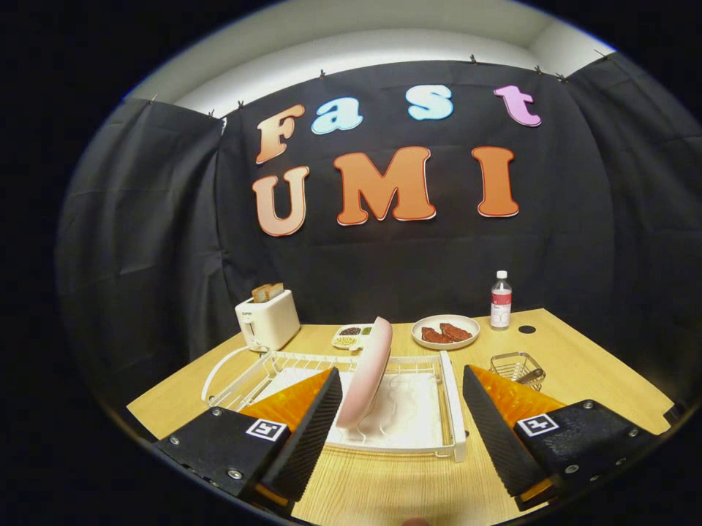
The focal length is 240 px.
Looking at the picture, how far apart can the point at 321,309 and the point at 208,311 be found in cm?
55.1

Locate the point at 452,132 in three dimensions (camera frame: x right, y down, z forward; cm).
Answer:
(34.1, -56.4, 70.2)

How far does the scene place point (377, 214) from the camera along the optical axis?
830 millimetres

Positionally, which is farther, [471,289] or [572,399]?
[471,289]

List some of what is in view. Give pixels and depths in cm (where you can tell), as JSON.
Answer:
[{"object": "pink plate", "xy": [368, 376]}, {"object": "cream toaster", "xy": [267, 320], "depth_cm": 63.6}, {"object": "small wire basket", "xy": [518, 367]}, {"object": "small divided dish", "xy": [352, 336], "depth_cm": 69.8}, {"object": "round white plate", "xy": [445, 332], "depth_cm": 62.0}, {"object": "clear water bottle", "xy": [501, 300]}]

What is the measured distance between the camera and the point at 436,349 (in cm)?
55.2

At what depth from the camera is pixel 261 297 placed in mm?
693

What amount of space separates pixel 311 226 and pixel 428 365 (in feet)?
2.279

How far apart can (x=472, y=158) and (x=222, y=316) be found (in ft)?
4.247

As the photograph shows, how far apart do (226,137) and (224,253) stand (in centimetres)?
72.4

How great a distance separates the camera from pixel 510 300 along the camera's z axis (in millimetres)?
562

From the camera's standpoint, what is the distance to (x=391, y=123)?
0.763 metres

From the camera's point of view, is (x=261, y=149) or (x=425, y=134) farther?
(x=261, y=149)

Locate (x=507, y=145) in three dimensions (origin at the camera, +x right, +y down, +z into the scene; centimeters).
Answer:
(54.5, -52.3, 64.5)

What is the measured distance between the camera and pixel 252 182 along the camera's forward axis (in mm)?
973

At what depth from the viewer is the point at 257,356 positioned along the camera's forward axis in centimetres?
61.9

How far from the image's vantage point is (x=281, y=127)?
89.8cm
